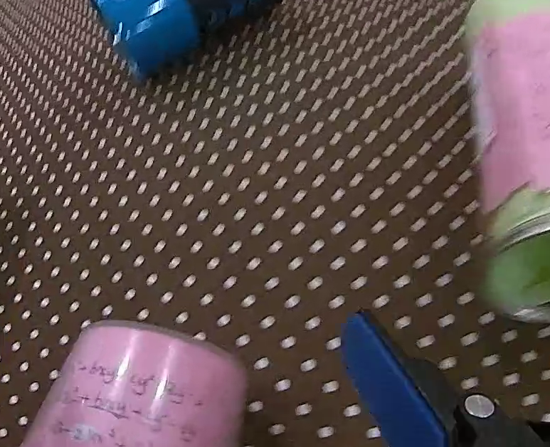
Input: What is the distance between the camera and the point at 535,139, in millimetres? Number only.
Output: 120
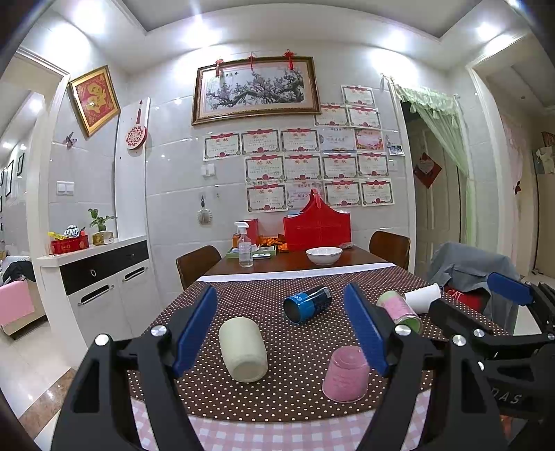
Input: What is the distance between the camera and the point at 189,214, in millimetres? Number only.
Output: 1487
